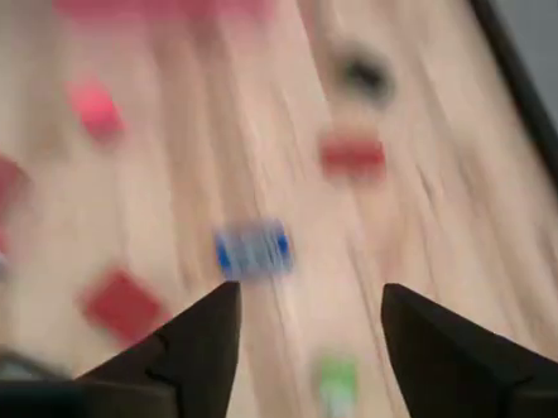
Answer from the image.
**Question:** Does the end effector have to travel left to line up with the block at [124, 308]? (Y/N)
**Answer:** Y

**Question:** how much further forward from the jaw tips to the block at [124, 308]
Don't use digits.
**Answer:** seven inches

